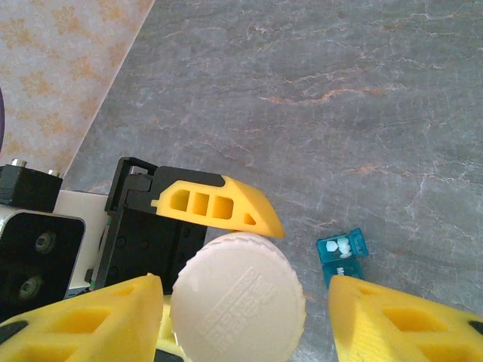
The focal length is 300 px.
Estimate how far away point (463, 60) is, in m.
0.325
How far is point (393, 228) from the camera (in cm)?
32.8
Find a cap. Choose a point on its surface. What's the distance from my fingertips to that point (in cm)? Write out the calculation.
Where the fingertips would meet: at (245, 289), depth ≈ 9.3 cm
Cap: at (238, 301), depth ≈ 8.5 cm
Forward = object depth - fingertip depth = 8.5 - 9.3 = -0.8 cm
Right of the fingertips ≈ -0.2 cm
Down from the fingertips ≈ 0.0 cm
Total distance = √(forward² + right² + down²) = √((-0.8)² + (-0.2)² + 0.0²) = 0.8 cm
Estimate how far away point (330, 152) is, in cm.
37.7
